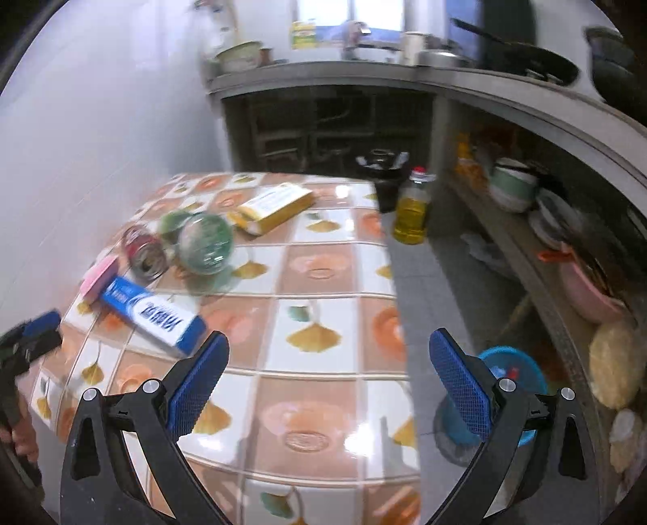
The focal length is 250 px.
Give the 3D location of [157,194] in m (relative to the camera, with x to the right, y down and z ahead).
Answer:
(-0.484, -0.203, 0.551)

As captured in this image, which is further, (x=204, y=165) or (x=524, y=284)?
(x=204, y=165)

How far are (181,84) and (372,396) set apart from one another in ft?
3.54

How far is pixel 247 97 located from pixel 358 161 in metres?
0.81

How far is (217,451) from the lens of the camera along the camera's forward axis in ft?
0.52

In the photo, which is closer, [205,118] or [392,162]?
[205,118]

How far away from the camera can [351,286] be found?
298 mm

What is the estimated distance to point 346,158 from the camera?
54.19 inches

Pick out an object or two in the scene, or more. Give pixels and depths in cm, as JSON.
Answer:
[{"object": "yellow box", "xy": [275, 205], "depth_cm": 38.9}]

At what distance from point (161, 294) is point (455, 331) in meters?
0.82

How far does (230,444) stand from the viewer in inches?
6.45

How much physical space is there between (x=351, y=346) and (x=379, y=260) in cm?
13.5

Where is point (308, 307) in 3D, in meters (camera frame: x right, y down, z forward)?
(-0.024, 0.046, 0.278)

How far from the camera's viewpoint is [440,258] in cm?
100.6

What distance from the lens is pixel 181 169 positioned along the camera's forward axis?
2.480ft

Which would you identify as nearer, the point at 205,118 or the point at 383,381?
the point at 383,381

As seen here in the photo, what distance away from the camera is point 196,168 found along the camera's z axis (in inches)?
34.26

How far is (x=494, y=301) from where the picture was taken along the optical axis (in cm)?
81.8
